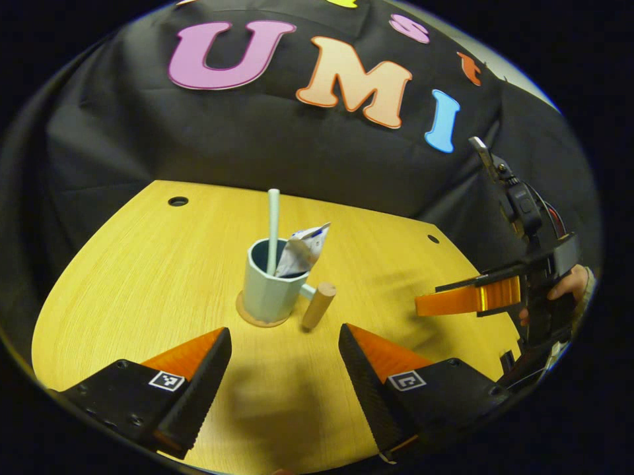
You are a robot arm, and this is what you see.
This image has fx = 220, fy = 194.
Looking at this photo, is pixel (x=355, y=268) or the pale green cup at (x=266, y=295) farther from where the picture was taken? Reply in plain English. Given pixel (x=355, y=268) and the pale green cup at (x=266, y=295), the farther one from the lens is pixel (x=355, y=268).
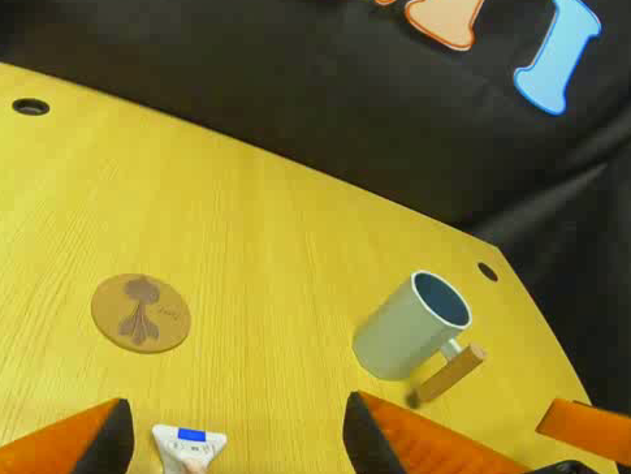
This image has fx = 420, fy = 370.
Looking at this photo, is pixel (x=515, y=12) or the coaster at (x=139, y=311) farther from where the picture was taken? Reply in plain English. Given pixel (x=515, y=12) and the coaster at (x=139, y=311), the farther one from the lens is pixel (x=515, y=12).
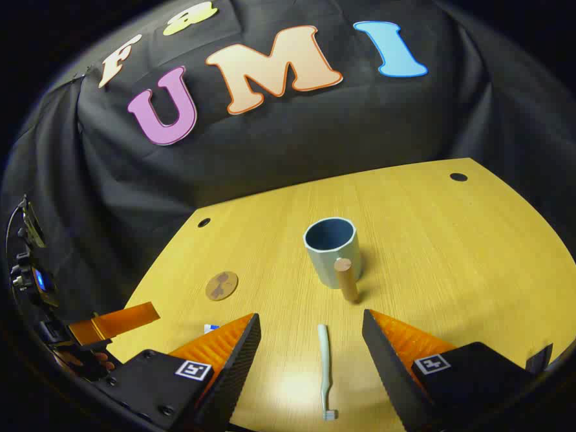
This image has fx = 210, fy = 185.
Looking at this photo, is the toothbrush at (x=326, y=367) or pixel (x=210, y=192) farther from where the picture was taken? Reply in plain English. Given the toothbrush at (x=326, y=367) and pixel (x=210, y=192), the farther one from the lens is pixel (x=210, y=192).
